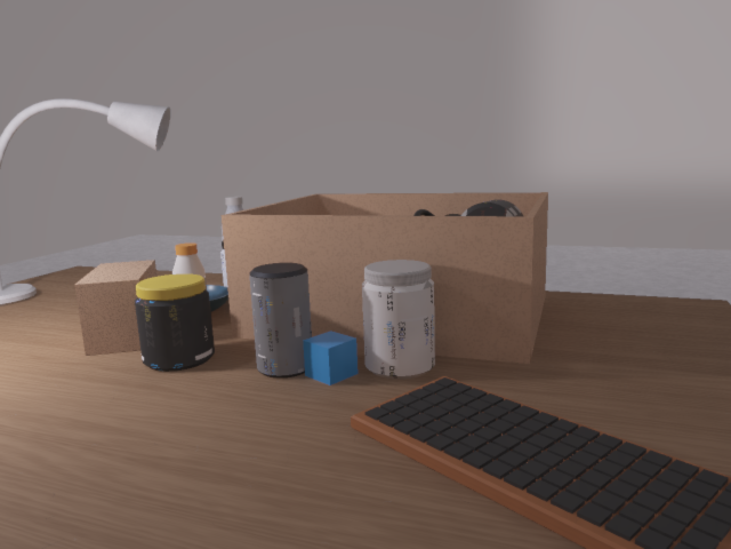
<question>At what distance from the camera does the jar located at (399, 318) appear? (Unit: centimeters) Just the number.</question>
<answer>62.8</answer>
<question>Range to the can located at (280, 318)? (Unit: centimeters) Just the number.</question>
<answer>64.6</answer>
<question>Which has more distance from the camera: the surface at (643, 383) or the keyboard located at (555, 469)?</question>
<answer>surface at (643, 383)</answer>
<question>depth from camera for the surface at (223, 324)
(Unit: centimeters) Just the number.</question>
<answer>87.7</answer>
<question>I want the depth gap: how far behind the surface at (571, 313) is the surface at (165, 129)? (Unit: centimeters) Just the number.</question>
<answer>21.8</answer>
